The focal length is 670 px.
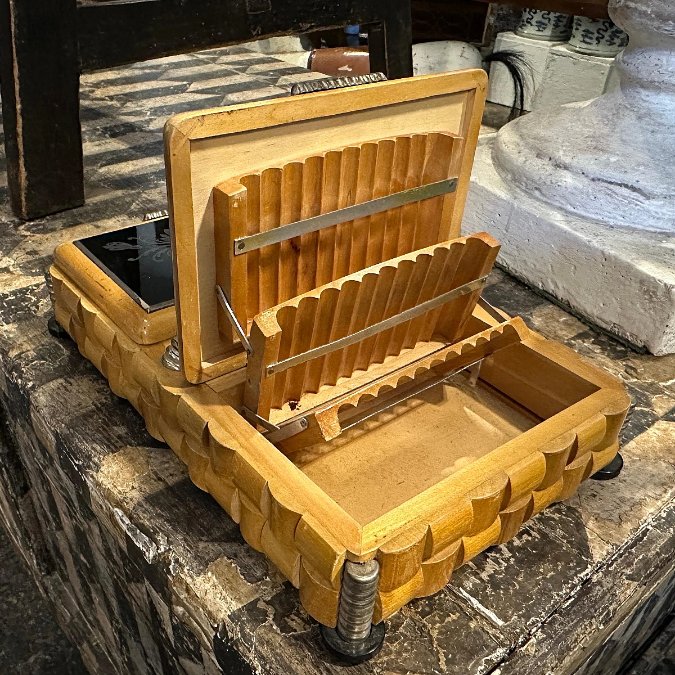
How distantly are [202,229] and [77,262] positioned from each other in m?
0.38

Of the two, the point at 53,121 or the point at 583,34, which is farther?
the point at 583,34

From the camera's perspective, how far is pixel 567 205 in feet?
4.20

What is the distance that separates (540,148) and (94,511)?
107cm

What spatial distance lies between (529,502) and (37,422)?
69 centimetres

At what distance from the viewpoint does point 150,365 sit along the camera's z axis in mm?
819

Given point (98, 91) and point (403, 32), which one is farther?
point (98, 91)

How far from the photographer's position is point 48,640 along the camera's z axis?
1.37 metres

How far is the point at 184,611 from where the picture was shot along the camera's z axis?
2.43 ft

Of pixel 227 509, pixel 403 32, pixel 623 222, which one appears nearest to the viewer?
pixel 227 509

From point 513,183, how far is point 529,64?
169cm

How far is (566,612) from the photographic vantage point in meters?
0.73

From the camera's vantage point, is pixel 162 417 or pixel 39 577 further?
pixel 39 577

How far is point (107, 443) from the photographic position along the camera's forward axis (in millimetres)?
897

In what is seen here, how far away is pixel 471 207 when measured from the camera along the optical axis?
1414 mm

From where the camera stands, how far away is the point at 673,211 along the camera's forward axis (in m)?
1.21

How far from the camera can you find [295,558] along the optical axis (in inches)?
25.7

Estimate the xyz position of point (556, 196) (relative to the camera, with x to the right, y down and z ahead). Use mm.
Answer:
(423, -274, 1292)

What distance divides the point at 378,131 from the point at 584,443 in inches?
16.5

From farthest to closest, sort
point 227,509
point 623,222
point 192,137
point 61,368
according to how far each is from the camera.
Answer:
point 623,222, point 61,368, point 227,509, point 192,137

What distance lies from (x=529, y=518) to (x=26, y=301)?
910 mm

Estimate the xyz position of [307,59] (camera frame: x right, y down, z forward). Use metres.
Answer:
(-0.14, -1.33, 3.20)

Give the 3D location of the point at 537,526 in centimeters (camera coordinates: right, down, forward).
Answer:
(25, 23, 82)
